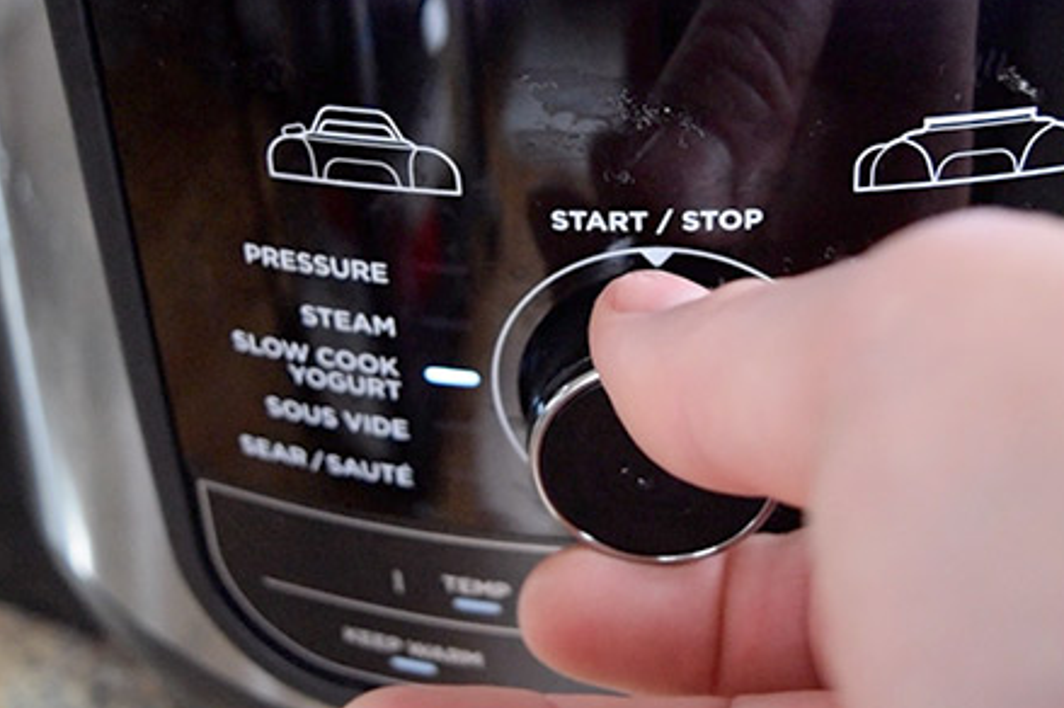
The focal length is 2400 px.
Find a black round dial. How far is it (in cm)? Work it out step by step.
Position in the image: (595, 430)
Endpoints: (551, 277), (658, 558)
Apparent size = sqrt((658 - 551)^2 + (558 - 277)^2) = 301 px
Actual size: about 4.7 cm
Distance from the camera = focal length * actual size / apparent size = 2400 * 4.7 / 301 = 37.5 cm
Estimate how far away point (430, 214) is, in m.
0.360
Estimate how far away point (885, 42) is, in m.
0.336
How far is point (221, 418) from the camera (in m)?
0.404
